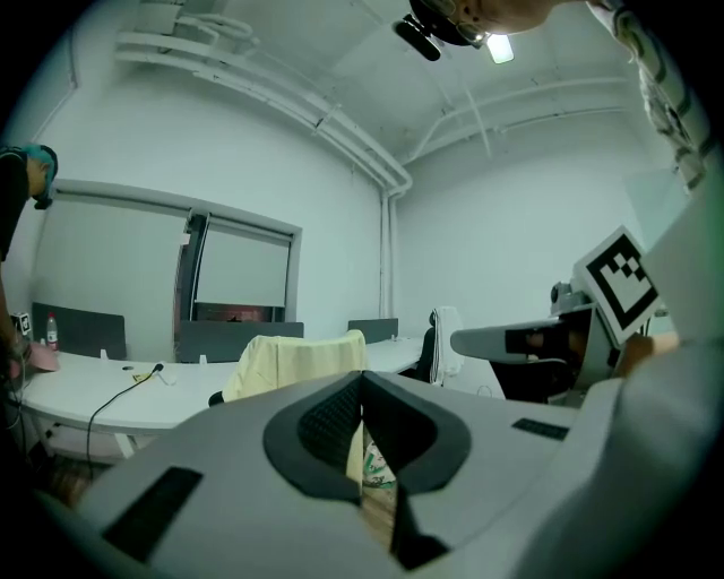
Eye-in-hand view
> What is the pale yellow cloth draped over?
The back of a chair
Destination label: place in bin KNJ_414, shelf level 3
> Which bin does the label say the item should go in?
KNJ_414
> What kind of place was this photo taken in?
An office-like room
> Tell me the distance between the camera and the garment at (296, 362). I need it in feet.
~1.1 ft
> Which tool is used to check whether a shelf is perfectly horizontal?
A spirit level
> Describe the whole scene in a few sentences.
A wide fisheye view looks out past a grey gripper with dark fingertips into a white-walled room with desks, low grey partitions and covered windows. A person stands at the left edge and another leans in at the top right, near a black-and-white square marker. Pipes run along the ceiling, and a chair has a pale yellow cloth over it.
